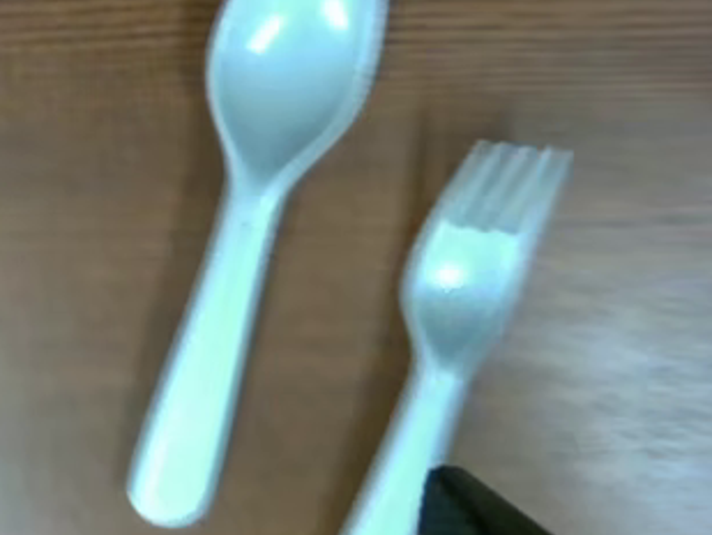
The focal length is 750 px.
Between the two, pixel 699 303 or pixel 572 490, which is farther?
pixel 572 490

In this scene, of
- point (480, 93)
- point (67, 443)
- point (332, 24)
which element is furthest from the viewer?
point (67, 443)

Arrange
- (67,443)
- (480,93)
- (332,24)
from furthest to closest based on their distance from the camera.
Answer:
(67,443), (480,93), (332,24)

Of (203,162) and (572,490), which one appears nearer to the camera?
(203,162)

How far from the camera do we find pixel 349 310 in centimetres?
18.8

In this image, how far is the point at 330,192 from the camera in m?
0.173

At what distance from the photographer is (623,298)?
0.651ft

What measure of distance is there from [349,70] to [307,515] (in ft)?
0.416

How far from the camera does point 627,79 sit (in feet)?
0.568

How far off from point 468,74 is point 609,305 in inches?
2.78

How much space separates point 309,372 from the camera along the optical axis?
19.4cm

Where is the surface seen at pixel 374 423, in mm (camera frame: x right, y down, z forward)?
(4, 41, 205)

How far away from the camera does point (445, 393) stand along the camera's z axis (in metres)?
0.197

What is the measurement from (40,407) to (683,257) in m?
0.164

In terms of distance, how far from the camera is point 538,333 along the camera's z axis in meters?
0.199

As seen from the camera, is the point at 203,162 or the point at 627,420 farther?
the point at 627,420

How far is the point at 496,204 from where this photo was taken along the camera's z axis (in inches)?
7.00

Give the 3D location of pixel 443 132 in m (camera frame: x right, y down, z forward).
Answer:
(0.018, -0.030, 0.171)

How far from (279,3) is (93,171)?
0.056m

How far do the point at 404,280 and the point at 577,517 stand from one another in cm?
9.5

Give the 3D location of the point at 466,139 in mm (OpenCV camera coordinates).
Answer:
(24, -29, 173)

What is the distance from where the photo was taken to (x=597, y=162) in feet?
0.593

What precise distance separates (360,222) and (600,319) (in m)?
0.067
